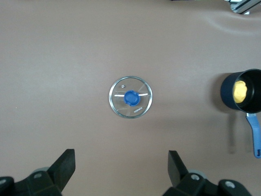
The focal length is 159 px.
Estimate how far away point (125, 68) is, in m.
0.635
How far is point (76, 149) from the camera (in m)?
0.637
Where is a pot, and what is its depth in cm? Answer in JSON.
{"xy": [229, 95], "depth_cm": 61.9}
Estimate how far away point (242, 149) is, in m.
0.696
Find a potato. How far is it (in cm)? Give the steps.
Pixel: (240, 91)
Endpoints: (239, 80), (239, 103)
Size in the image = 103 - 80 = 23 px
Real size ~ 9.4 cm
Depth = focal length * real size / size in the image = 159 * 9.4 / 23 = 65.0 cm
